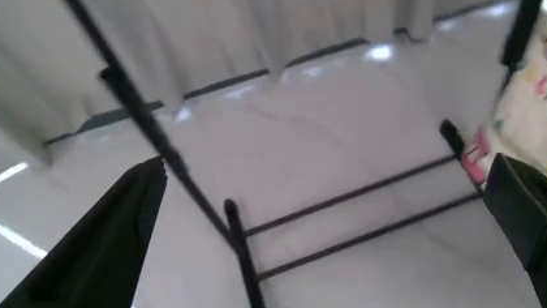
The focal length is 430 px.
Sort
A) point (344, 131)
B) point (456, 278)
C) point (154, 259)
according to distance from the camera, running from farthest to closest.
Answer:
point (344, 131)
point (154, 259)
point (456, 278)

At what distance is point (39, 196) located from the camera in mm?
1492

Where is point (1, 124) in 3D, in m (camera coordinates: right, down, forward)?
(-0.883, -0.093, 1.412)

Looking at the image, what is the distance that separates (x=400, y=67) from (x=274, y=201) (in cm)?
67.8

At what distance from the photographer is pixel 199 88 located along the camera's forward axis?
159.6 centimetres

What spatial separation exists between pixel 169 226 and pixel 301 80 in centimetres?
70.0

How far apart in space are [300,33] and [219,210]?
27.62 inches

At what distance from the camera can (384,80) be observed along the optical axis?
1.492 m

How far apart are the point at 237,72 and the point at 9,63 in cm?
73.4

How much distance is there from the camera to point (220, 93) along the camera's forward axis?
5.239ft

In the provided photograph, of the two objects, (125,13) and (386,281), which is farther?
(125,13)

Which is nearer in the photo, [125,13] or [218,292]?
[218,292]

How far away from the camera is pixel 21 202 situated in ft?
4.887

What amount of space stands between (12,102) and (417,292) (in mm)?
1413

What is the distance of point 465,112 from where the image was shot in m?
1.358

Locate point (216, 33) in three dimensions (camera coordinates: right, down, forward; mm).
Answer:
(-192, -411, 1483)

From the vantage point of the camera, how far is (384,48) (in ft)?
5.135

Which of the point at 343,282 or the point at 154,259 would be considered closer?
the point at 343,282

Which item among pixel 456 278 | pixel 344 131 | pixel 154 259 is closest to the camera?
pixel 456 278

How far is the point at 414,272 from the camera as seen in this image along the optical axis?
3.583 feet

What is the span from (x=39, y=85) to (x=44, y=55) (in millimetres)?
117

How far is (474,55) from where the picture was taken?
1.481m

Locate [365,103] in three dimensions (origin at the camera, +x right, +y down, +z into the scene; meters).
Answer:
(0.317, -0.171, 1.453)
